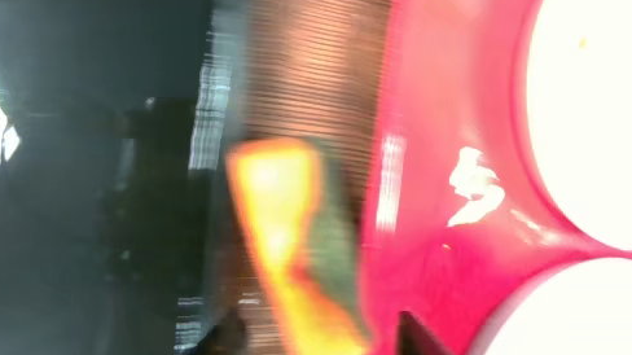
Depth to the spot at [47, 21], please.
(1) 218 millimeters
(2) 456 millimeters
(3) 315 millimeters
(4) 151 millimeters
4
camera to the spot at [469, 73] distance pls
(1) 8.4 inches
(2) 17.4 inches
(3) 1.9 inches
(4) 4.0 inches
1
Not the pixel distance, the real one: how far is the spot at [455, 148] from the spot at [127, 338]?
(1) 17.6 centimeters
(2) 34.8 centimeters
1
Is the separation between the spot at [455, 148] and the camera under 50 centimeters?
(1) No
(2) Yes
2
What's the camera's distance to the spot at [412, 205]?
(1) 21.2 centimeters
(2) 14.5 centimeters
1
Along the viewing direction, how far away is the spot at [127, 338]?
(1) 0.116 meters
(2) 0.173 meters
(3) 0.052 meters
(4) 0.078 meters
2
